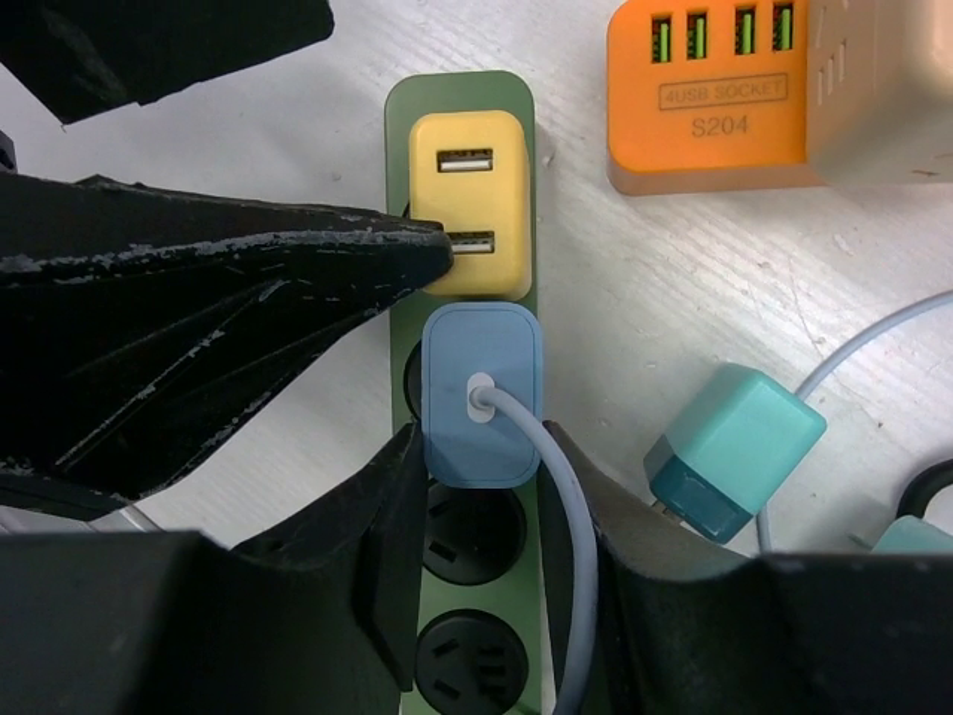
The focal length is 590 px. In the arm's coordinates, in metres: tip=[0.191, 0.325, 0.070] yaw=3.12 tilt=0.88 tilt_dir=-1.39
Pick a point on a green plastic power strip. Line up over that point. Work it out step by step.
Green plastic power strip: pixel (511, 596)
Going straight down, the gripper lands at: (482, 437)
Offset right in the picture: about 0.001 m
Offset up in the picture: about -0.055 m
Picture right, in the arm's axes = (cos(yaw), sin(yaw)) = (cos(3.12), sin(3.12)) = (-1.000, 0.022)
Picture up, in the arm's axes = (-sin(yaw), cos(yaw)) = (-0.022, -1.000)
Move = offset right * picture right + offset up * picture up = 0.001 * (-1.000, 0.022) + (-0.055) * (-0.022, -1.000) = (0.000, 0.055) m
Target = tip + move = (0.191, 0.325) + (0.000, 0.055) = (0.191, 0.380) m
Length of the move = sqrt(0.000^2 + 0.055^2) = 0.055 m
Lined up already (within 0.02 m)? 0.055 >= 0.02, so no
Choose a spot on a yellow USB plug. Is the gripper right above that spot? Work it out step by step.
Yellow USB plug: pixel (468, 155)
Going straight down, the gripper lands at: (482, 437)
Offset right in the picture: about 0.001 m
Offset up in the picture: about 0.065 m
Picture right, in the arm's axes = (cos(yaw), sin(yaw)) = (cos(3.12), sin(3.12)) = (-1.000, 0.022)
Picture up, in the arm's axes = (-sin(yaw), cos(yaw)) = (-0.022, -1.000)
Move = offset right * picture right + offset up * picture up = 0.001 * (-1.000, 0.022) + 0.065 * (-0.022, -1.000) = (-0.002, -0.065) m
Target = tip + move = (0.191, 0.325) + (-0.002, -0.065) = (0.189, 0.260) m
Length of the move = sqrt((-0.002)^2 + (-0.065)^2) = 0.065 m
Lined up (within 0.02 m)? 0.065 >= 0.02, so no
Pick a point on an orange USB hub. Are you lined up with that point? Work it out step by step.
Orange USB hub: pixel (706, 78)
Going straight down, the gripper lands at: (482, 437)
Offset right in the picture: about 0.056 m
Offset up in the picture: about 0.097 m
Picture right, in the arm's axes = (cos(yaw), sin(yaw)) = (cos(3.12), sin(3.12)) = (-1.000, 0.022)
Picture up, in the arm's axes = (-sin(yaw), cos(yaw)) = (-0.022, -1.000)
Move = offset right * picture right + offset up * picture up = 0.056 * (-1.000, 0.022) + 0.097 * (-0.022, -1.000) = (-0.058, -0.096) m
Target = tip + move = (0.191, 0.325) + (-0.058, -0.096) = (0.133, 0.229) m
Length of the move = sqrt((-0.058)^2 + (-0.096)^2) = 0.112 m
Lined up (within 0.02 m)? 0.112 >= 0.02, so no
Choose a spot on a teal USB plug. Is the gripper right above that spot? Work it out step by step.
Teal USB plug: pixel (742, 435)
Going straight down, the gripper lands at: (482, 437)
Offset right in the picture: about 0.065 m
Offset up in the picture: about 0.000 m
Picture right, in the arm's axes = (cos(yaw), sin(yaw)) = (cos(3.12), sin(3.12)) = (-1.000, 0.022)
Picture up, in the arm's axes = (-sin(yaw), cos(yaw)) = (-0.022, -1.000)
Move = offset right * picture right + offset up * picture up = 0.065 * (-1.000, 0.022) + 0.000 * (-0.022, -1.000) = (-0.065, 0.001) m
Target = tip + move = (0.191, 0.325) + (-0.065, 0.001) = (0.126, 0.326) m
Length of the move = sqrt((-0.065)^2 + 0.001^2) = 0.065 m
Lined up (within 0.02 m)? 0.065 >= 0.02, so no
